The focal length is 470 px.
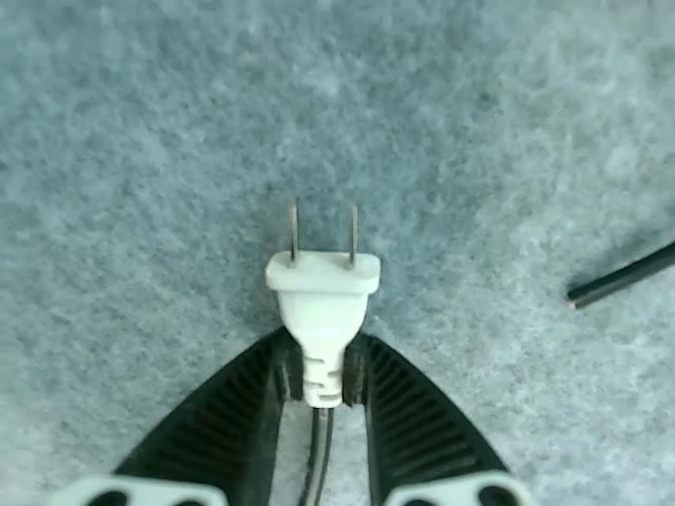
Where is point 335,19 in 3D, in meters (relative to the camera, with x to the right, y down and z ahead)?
(-0.003, -0.045, 0.092)

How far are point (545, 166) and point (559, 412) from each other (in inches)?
2.61

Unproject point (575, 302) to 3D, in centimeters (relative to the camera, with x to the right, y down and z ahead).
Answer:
(5.4, 1.1, 11.3)

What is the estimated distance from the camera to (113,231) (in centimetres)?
10.6

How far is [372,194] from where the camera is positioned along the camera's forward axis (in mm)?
104

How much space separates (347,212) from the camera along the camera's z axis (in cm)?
10.6

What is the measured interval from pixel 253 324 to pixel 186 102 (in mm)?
52

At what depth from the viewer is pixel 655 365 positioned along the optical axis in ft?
0.398

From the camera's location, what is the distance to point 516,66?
0.096 metres

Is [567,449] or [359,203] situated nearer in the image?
[359,203]

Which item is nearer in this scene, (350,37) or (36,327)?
(350,37)

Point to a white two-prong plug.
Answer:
[321, 289]

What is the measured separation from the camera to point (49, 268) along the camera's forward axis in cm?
10.8

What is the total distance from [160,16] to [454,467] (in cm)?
9.8

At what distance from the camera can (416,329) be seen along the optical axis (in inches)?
4.57

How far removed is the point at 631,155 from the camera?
0.103 metres

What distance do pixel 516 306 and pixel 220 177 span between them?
2.94 inches
